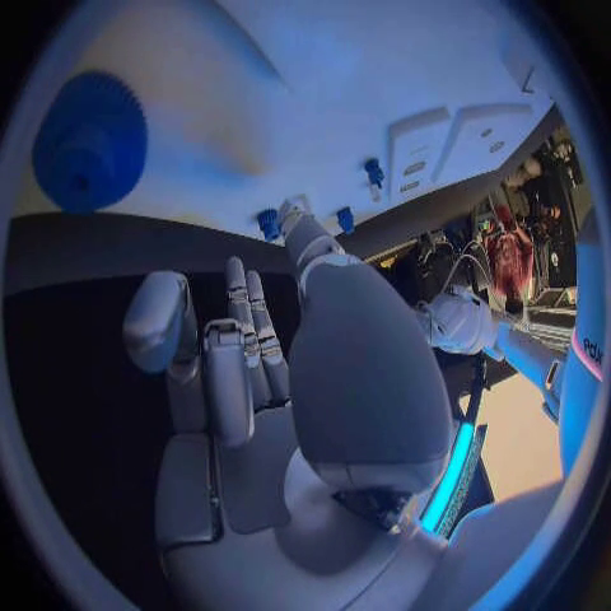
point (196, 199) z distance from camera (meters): 0.102
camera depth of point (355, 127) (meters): 0.087
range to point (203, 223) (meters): 0.132
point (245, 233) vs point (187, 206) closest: point (187, 206)
